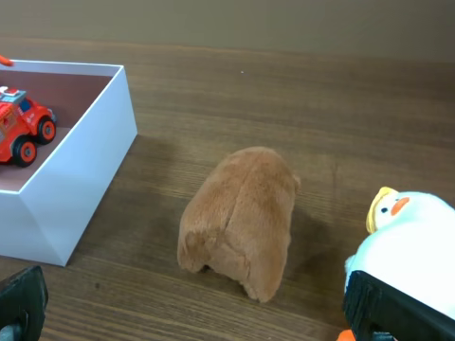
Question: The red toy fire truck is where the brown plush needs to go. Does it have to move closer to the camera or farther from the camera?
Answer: Farther

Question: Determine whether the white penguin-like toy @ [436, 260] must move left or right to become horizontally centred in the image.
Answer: Left

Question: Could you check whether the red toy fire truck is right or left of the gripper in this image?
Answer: Left

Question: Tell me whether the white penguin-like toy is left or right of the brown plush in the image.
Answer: Right

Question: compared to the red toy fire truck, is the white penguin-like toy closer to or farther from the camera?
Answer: Closer

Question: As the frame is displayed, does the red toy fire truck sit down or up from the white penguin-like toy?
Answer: Up

